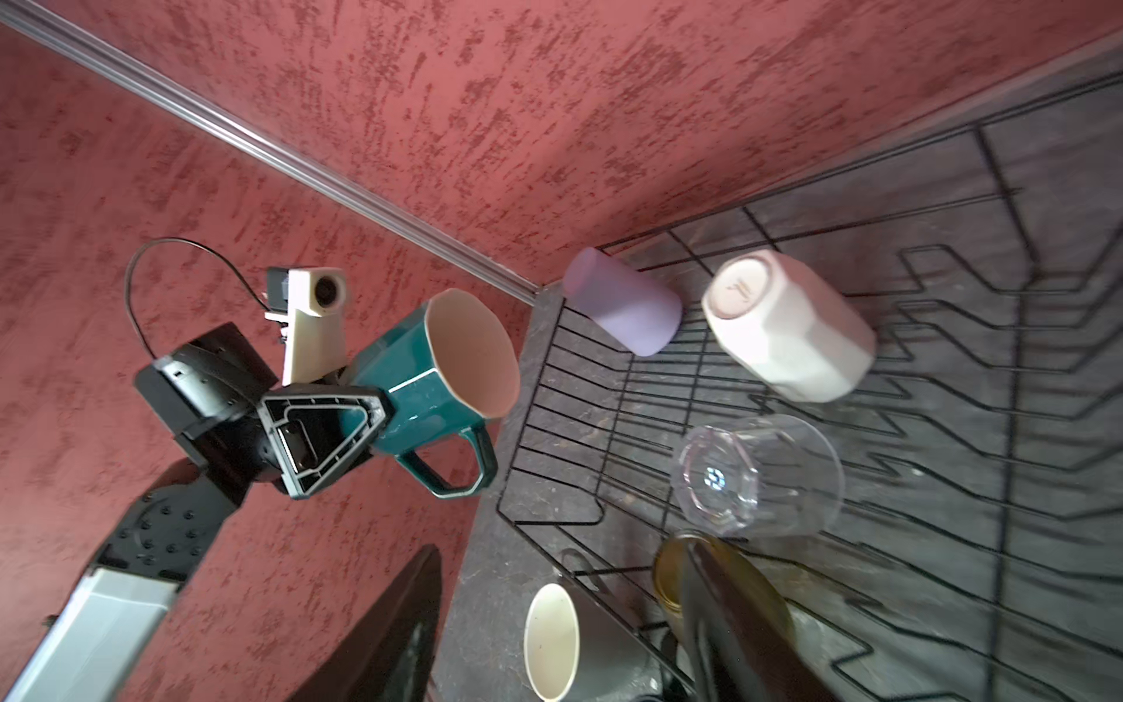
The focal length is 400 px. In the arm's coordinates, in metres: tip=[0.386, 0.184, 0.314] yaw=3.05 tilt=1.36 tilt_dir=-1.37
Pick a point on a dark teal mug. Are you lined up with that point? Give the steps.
Dark teal mug: pixel (438, 364)
Going straight down, the gripper lands at: (962, 655)
Gap right in the picture ≈ -0.090 m
Gap up in the picture ≈ 0.112 m
Picture right, in the arm's axes = (cos(yaw), sin(yaw)) = (cos(3.05), sin(3.05)) = (-0.996, 0.091)
Picture up, in the arm's axes = (-sin(yaw), cos(yaw)) = (-0.091, -0.996)
Move = gap right · picture right + gap up · picture up = -0.090 · (-0.996, 0.091) + 0.112 · (-0.091, -0.996) = (0.079, -0.120) m
Goal = tip + move = (0.386, 0.184) + (0.079, -0.120) = (0.465, 0.064) m
Distance to move = √(0.079² + (-0.120)²) = 0.144 m
Lined up (within 0.02 m)? 0.144 ≥ 0.02, so no
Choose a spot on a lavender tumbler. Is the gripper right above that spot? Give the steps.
Lavender tumbler: pixel (629, 303)
Going straight down, the gripper lands at: (962, 655)
Gap right in the picture ≈ -0.105 m
Gap up in the picture ≈ 0.303 m
Picture right, in the arm's axes = (cos(yaw), sin(yaw)) = (cos(3.05), sin(3.05)) = (-0.996, 0.091)
Picture up, in the arm's axes = (-sin(yaw), cos(yaw)) = (-0.091, -0.996)
Move = gap right · picture right + gap up · picture up = -0.105 · (-0.996, 0.091) + 0.303 · (-0.091, -0.996) = (0.077, -0.311) m
Goal = tip + move = (0.386, 0.184) + (0.077, -0.311) = (0.463, -0.127) m
Distance to move = √(0.077² + (-0.311)²) = 0.320 m
Lined up (within 0.02 m)? 0.320 ≥ 0.02, so no
